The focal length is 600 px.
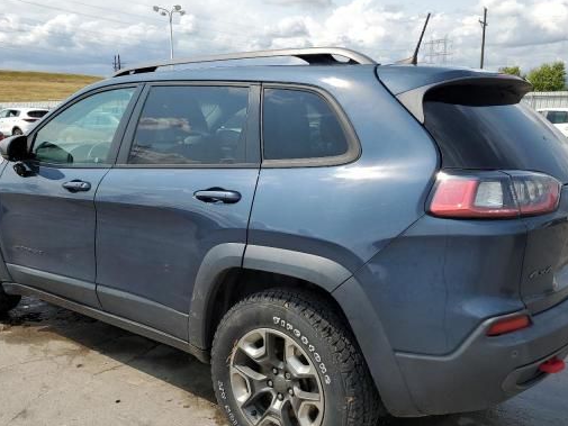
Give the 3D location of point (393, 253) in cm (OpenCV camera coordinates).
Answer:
(39, 15, 218)

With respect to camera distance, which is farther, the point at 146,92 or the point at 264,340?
the point at 146,92

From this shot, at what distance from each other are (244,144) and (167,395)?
152cm

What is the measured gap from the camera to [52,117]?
149 inches

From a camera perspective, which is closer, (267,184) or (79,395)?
(267,184)

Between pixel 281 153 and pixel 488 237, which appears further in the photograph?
pixel 281 153

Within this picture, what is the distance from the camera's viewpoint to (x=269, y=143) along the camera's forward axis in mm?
2649

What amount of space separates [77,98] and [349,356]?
93.0 inches

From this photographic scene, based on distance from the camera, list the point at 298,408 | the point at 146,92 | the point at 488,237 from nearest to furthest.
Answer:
the point at 488,237
the point at 298,408
the point at 146,92

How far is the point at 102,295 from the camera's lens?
3282 millimetres

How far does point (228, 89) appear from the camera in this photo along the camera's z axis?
9.54 ft

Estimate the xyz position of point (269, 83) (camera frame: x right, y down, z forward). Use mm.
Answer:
(-67, -587, 2743)

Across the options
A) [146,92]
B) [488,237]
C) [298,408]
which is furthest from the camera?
[146,92]

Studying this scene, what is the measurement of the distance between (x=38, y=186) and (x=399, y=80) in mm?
2306

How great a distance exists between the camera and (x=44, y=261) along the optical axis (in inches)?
144

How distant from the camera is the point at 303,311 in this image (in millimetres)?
2402

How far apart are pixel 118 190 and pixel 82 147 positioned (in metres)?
0.61

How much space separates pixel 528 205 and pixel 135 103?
2091 mm

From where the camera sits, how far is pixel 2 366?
3.61m

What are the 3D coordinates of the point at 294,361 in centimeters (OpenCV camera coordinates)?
(4, 62, 249)

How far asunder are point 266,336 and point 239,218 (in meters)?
0.52

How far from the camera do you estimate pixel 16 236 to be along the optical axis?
12.5 feet

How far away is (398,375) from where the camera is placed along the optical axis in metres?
2.25
